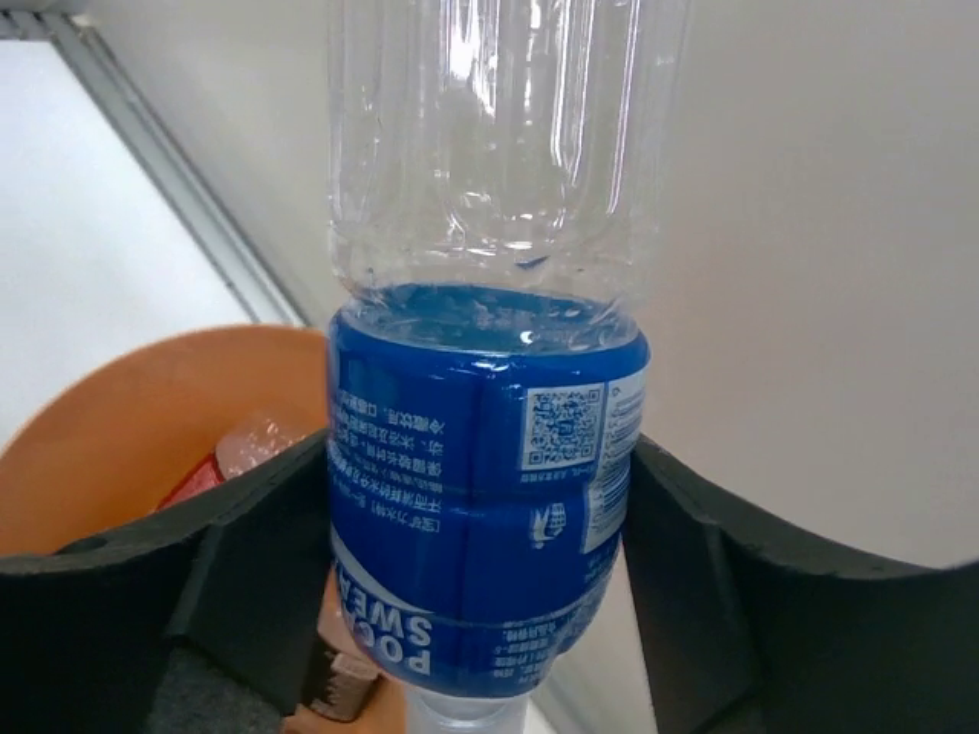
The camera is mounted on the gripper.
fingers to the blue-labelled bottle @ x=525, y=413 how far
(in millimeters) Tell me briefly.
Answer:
Approximately 51 millimeters.
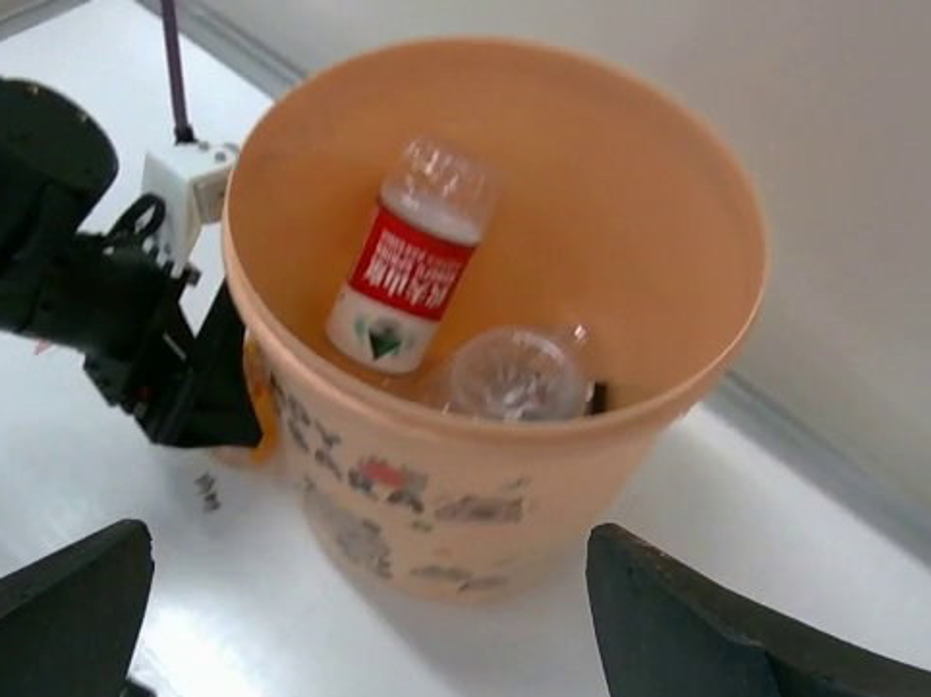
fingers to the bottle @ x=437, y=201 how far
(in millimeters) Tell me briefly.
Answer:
Approximately 292 millimeters.
